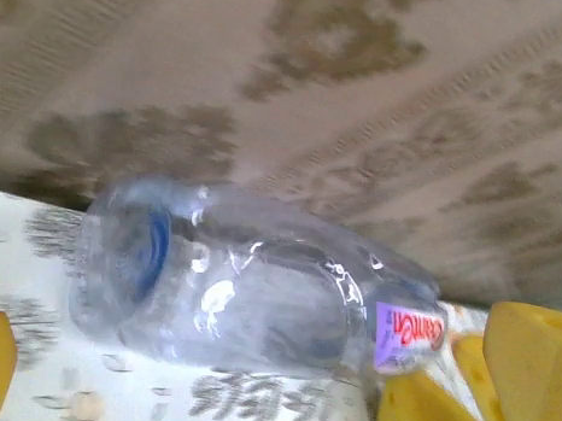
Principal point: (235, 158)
[request] Tell me where the bottle is, measured from the fingertips: x, y, z in millimeters, camera axes x forward, y left, z up.
[reply] (77, -41, -20)
[request] Find the displacement vector from the gripper fingertips to the label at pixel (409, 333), in millimeters, with components along the camera axes, x forward, y left, z up.
[reply] (83, -64, -32)
